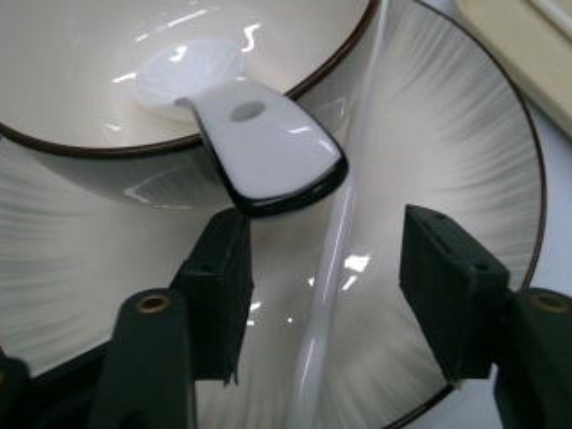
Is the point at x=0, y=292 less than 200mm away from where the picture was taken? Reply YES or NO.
YES
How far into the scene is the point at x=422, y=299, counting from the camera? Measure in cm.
8.5
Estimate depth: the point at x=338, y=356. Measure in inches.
4.6
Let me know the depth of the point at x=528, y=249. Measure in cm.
10.3
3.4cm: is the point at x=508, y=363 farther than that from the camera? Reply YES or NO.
YES
